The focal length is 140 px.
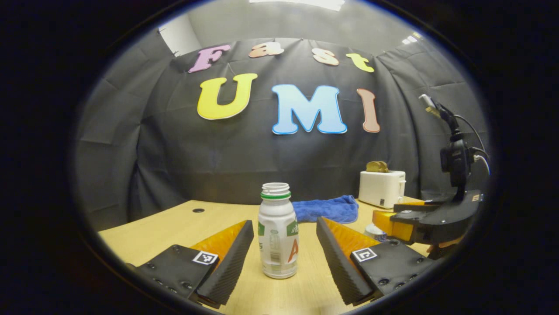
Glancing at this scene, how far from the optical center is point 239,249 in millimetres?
92

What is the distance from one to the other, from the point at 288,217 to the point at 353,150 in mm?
612

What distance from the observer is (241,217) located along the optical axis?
466mm

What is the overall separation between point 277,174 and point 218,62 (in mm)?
859

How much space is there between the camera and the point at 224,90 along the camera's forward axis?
23.74 inches

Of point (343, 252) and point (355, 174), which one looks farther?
point (355, 174)

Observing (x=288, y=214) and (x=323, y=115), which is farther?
(x=323, y=115)

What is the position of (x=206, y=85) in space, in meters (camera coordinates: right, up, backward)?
(-0.416, 0.480, -0.599)

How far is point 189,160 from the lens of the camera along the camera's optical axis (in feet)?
1.965

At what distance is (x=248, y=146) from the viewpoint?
609 millimetres

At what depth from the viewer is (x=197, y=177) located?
1.988 feet

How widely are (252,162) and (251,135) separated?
14.1cm

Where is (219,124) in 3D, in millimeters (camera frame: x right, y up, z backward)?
(-292, 197, -606)

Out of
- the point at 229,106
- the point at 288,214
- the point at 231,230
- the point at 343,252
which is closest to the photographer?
the point at 343,252

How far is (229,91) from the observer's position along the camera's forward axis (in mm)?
604

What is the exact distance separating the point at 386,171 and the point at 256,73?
2.796ft

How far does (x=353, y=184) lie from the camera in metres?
0.634
